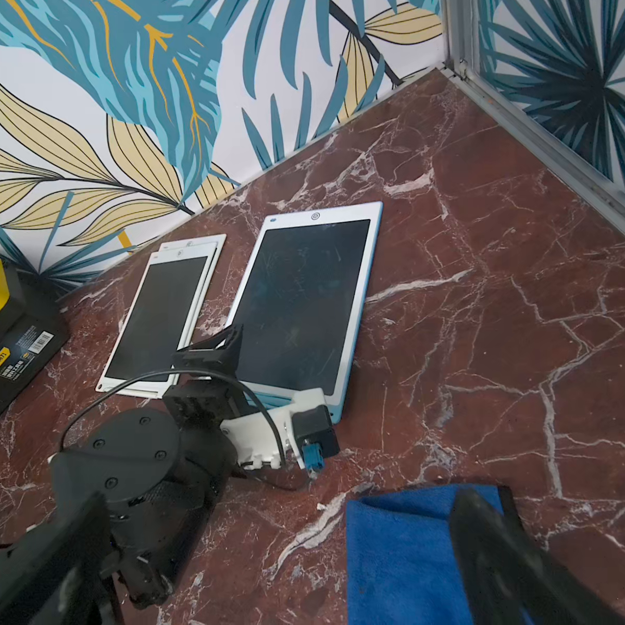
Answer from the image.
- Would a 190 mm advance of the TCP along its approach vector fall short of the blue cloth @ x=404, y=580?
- No
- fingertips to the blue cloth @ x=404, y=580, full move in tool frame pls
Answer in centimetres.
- 10.3 cm to the right, 22.5 cm down and 10.1 cm forward
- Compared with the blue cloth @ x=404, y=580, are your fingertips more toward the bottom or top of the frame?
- Top
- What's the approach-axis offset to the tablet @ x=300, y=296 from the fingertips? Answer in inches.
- 14.3 in
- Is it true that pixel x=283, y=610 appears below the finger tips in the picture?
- Yes
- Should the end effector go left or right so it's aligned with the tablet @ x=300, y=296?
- Right
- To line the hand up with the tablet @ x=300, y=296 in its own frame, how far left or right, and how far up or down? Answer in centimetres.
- 2.8 cm to the right and 10.9 cm down
